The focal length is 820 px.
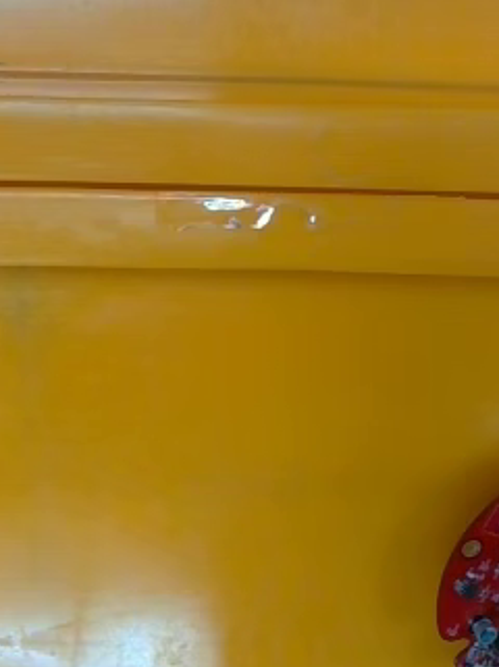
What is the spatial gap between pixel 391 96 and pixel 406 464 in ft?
0.342

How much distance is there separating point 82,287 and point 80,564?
8.9 centimetres

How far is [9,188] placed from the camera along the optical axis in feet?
0.535

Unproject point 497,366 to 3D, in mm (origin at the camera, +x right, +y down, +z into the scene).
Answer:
(72, 10, 235)

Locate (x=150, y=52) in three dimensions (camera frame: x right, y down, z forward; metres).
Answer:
(-0.025, -0.070, 0.216)

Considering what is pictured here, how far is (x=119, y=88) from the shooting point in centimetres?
21.7

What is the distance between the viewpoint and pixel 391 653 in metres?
0.262

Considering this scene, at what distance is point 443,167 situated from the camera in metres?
0.159

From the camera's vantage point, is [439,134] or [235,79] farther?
[235,79]

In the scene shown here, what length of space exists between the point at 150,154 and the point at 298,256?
0.034m

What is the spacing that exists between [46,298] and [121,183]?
8.0 centimetres

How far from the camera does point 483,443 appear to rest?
0.242m

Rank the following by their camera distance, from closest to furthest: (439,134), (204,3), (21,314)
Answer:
(439,134)
(204,3)
(21,314)

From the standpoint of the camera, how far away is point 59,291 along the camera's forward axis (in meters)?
0.232

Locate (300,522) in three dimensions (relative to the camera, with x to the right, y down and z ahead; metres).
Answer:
(0.016, 0.059, 0.250)

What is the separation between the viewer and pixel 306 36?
21.4 centimetres

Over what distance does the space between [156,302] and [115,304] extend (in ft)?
0.038

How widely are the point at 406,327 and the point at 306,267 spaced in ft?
0.251

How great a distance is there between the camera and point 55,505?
250mm

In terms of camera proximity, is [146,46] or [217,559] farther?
[217,559]

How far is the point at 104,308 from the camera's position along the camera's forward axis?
23.3cm

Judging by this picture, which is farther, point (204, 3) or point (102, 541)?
point (102, 541)

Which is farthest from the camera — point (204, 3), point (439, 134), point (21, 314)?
point (21, 314)
